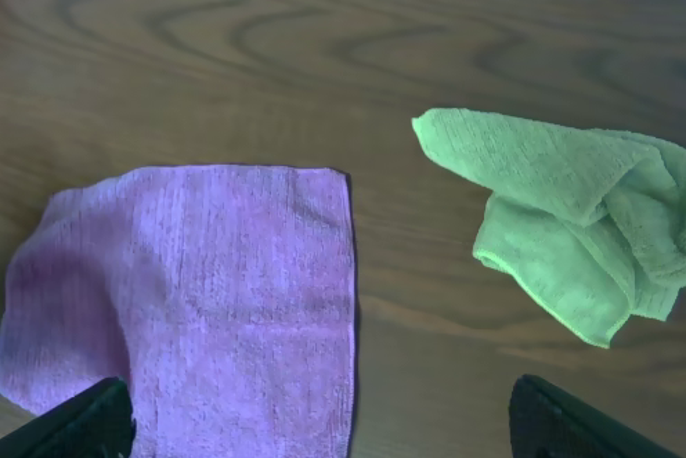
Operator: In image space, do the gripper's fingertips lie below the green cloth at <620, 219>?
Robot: Yes.
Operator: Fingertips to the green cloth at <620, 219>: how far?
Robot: 0.333 meters.
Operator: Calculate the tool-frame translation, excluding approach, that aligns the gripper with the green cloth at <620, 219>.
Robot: 0.226 meters right, 0.049 meters down.
